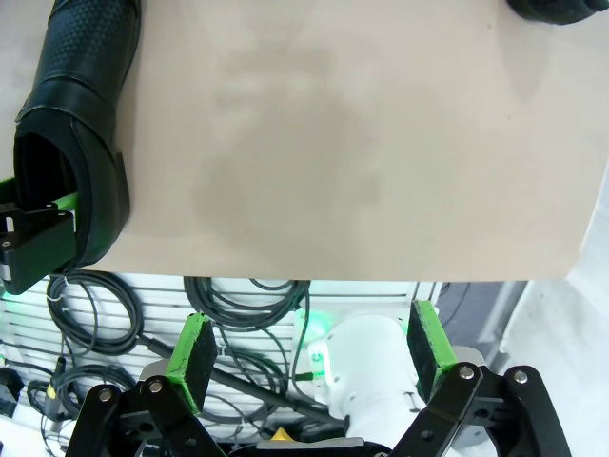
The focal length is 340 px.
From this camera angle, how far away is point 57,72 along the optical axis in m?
0.161

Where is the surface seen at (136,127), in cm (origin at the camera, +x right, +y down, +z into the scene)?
(-13.9, -9.1, 25.3)

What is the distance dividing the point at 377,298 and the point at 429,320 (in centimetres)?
42.0

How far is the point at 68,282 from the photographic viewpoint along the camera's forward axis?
45.1 cm

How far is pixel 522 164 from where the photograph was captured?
295mm

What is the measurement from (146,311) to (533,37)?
2.064 feet

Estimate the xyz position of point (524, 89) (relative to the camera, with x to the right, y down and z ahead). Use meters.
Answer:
(0.210, -0.141, 0.261)

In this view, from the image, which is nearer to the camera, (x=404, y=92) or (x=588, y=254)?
(x=404, y=92)

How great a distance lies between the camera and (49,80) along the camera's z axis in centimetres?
16.0

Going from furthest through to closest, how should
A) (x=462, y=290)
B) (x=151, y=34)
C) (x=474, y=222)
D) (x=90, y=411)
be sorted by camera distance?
(x=462, y=290), (x=474, y=222), (x=151, y=34), (x=90, y=411)

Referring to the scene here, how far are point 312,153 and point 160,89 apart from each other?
5.36 inches

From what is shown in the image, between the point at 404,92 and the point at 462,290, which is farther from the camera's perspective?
the point at 462,290

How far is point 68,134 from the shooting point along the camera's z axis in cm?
16.6

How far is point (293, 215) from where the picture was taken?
300mm

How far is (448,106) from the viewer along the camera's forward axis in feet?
0.875

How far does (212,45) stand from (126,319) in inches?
17.95

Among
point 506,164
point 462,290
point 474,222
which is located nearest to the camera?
point 506,164

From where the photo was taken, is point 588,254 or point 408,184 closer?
point 408,184

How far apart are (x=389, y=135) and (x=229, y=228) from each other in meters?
0.160

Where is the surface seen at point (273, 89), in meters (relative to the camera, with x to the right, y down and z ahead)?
(-0.024, -0.116, 0.252)

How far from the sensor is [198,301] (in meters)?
0.489

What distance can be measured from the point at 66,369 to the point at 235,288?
16.31 inches

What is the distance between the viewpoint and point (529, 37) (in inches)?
9.35
